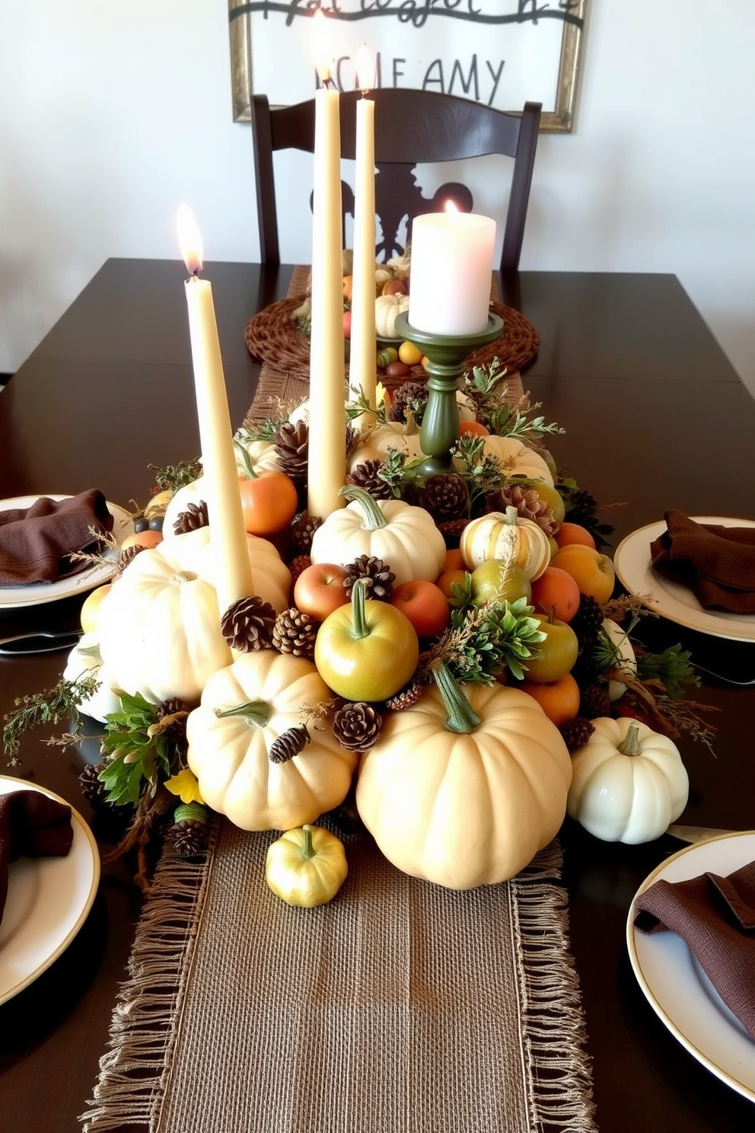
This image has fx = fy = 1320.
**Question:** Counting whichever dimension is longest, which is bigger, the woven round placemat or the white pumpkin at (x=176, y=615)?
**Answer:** The woven round placemat.

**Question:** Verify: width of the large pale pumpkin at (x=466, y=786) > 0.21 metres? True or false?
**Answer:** False.

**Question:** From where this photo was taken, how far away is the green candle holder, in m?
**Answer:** About 1.037 metres.

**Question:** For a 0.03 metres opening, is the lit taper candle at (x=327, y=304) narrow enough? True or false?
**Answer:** True.

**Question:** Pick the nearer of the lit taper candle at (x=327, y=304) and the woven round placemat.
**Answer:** The lit taper candle.

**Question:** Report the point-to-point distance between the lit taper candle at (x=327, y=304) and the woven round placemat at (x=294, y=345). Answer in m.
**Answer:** About 0.768 metres.

